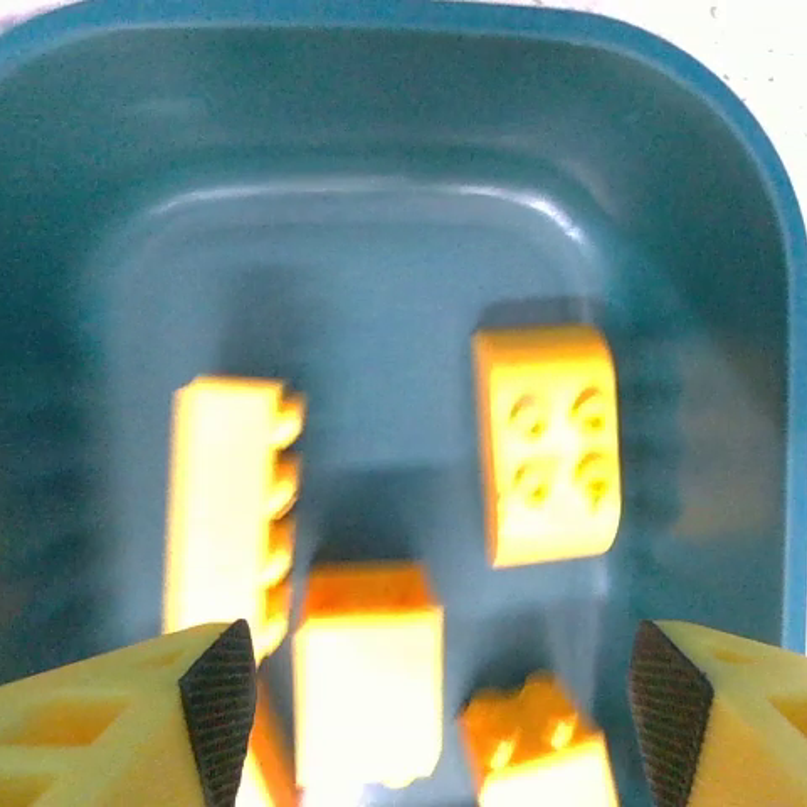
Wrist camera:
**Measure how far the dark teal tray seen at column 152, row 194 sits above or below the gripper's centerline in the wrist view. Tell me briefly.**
That's 1.9 inches up, gripper frame.

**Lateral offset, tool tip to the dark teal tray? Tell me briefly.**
Looks like 2.7 inches to the left.

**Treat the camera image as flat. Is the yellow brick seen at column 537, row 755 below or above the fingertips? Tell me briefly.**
The yellow brick seen at column 537, row 755 appears below the fingertips in the camera image.

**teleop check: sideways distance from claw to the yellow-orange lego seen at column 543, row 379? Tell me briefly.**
I'd say 1.0 inches to the right.

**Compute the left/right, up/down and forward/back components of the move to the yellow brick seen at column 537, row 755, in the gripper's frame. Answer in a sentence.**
Move 1.0 inches to the right, 3.0 inches down and 1.5 inches forward.

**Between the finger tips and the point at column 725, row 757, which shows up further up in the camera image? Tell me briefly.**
In the camera image, the finger tips appear further up.

